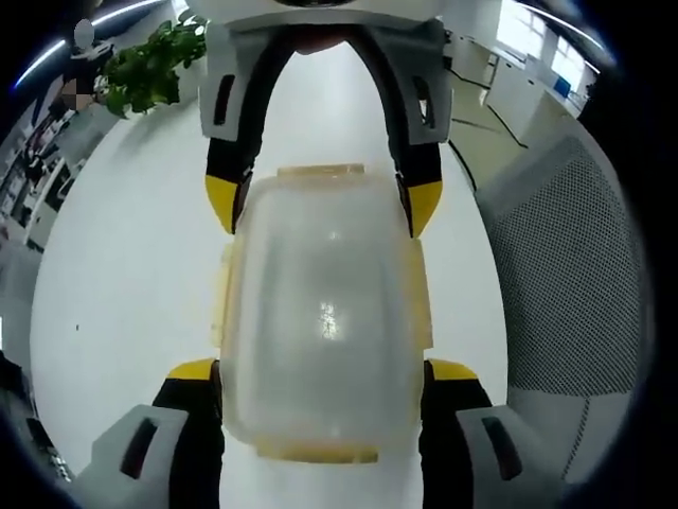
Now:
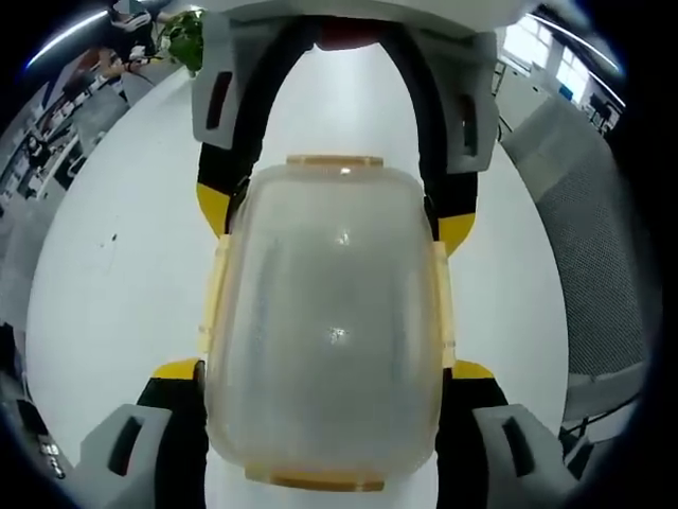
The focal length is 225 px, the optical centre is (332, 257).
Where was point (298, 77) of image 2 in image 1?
hidden
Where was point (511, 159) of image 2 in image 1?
[482, 222]
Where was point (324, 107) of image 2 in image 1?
hidden
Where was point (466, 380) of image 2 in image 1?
on the gripper
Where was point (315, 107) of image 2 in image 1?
hidden
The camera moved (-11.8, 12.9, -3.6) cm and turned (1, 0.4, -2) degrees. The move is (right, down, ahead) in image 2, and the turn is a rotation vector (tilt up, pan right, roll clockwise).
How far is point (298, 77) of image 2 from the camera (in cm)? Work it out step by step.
In image 1: hidden, so can't triangulate
Estimated depth ≈ 35.8 cm
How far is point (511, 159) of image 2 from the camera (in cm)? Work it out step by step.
In image 1: (482, 222)
Lens distortion: too large to triangulate
Estimated depth ≈ 25.2 cm
